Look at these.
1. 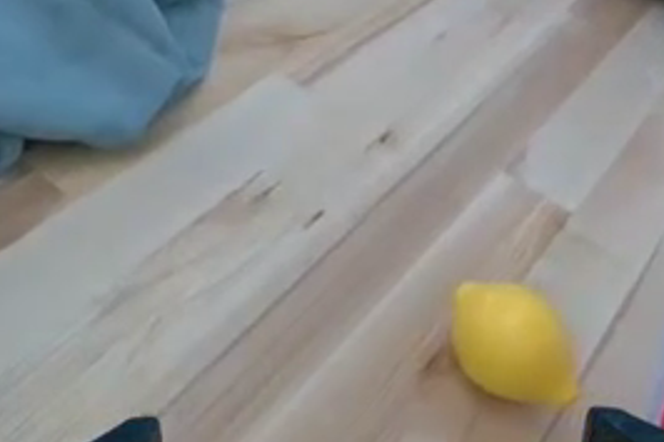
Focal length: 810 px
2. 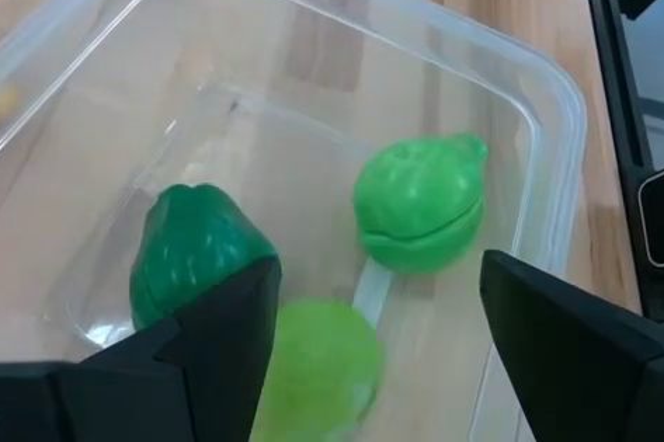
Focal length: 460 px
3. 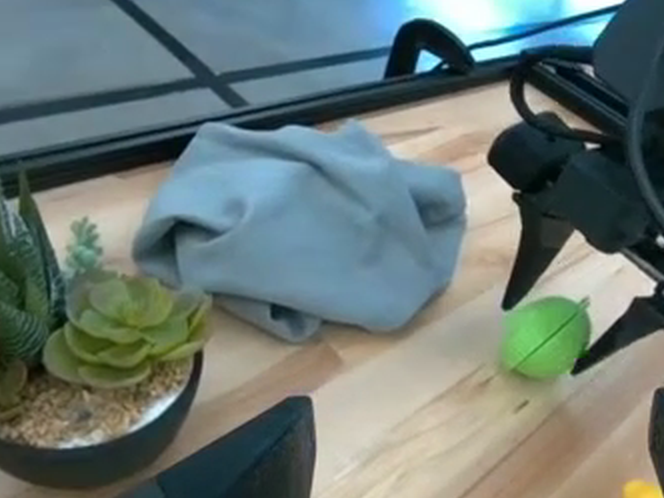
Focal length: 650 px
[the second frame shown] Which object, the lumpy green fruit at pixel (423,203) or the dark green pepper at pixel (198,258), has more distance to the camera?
It would be the lumpy green fruit.
